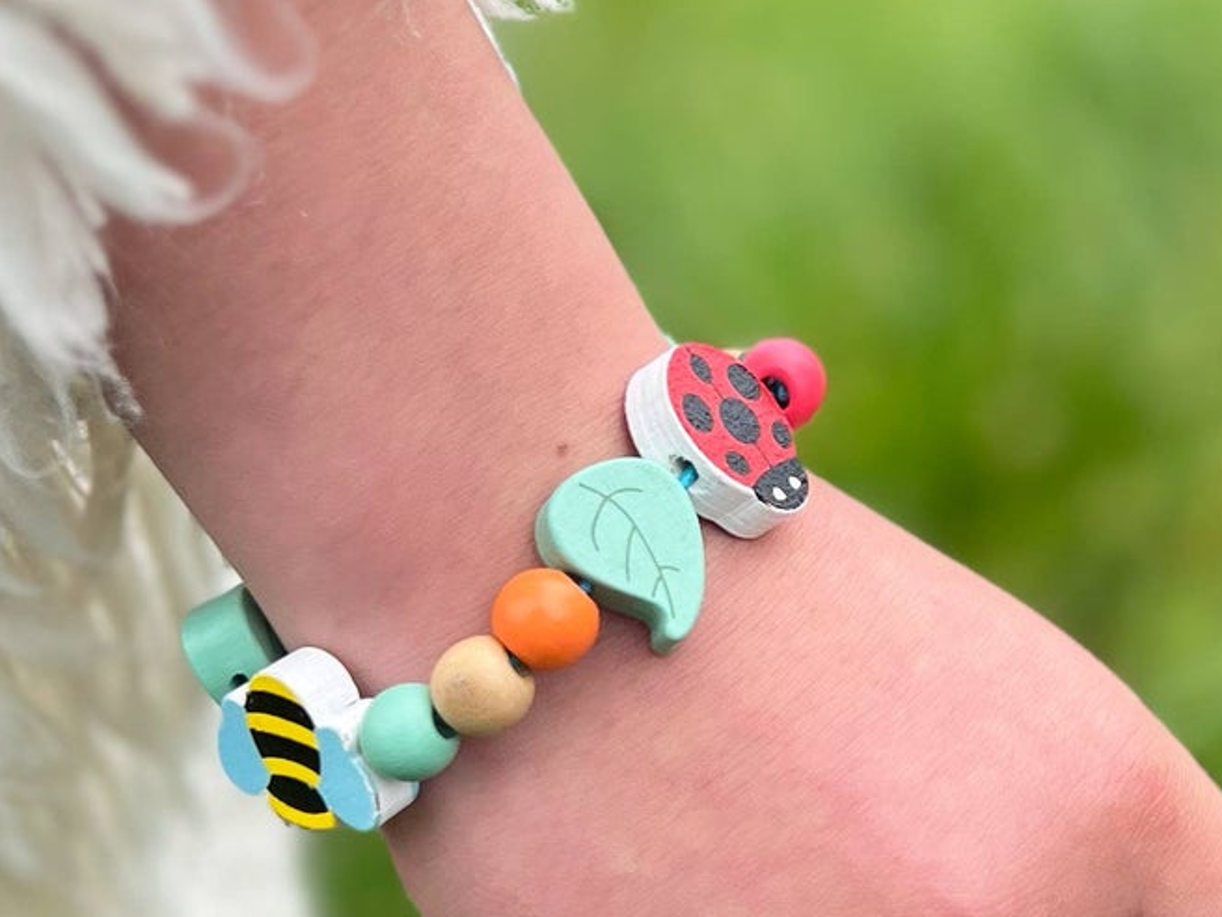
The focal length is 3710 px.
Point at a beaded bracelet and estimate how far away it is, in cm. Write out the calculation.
Location: (535, 610)
Opposite edges: (235, 783), (822, 394)
Span in pixels = √((822 - 235)² + (783 - 394)²) = 704 px
Real span ≈ 6.4 cm
Depth = focal length · real span / span in pixels = 3710 · 6.4 / 704 = 33.7 cm
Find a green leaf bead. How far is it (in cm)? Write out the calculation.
Location: (630, 543)
Opposite edges: (570, 476), (692, 629)
Span in pixels = √((692 - 570)² + (629 - 476)²) = 196 px
Real span ≈ 1.8 cm
Depth = focal length · real span / span in pixels = 3710 · 1.8 / 196 = 34.1 cm
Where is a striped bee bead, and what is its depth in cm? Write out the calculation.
Location: (304, 744)
Opposite edges: (250, 681), (371, 828)
Span in pixels = √((371 - 250)² + (828 - 681)²) = 190 px
Real span ≈ 1.7 cm
Depth = focal length · real span / span in pixels = 3710 · 1.7 / 190 = 33.2 cm
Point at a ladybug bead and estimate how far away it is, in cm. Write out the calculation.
Location: (727, 429)
Opposite edges: (671, 343), (787, 519)
Span in pixels = √((787 - 671)² + (519 - 343)²) = 211 px
Real span ≈ 1.9 cm
Depth = focal length · real span / span in pixels = 3710 · 1.9 / 211 = 33.4 cm
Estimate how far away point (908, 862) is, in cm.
33.9
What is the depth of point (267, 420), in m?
0.335
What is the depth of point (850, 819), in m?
0.339
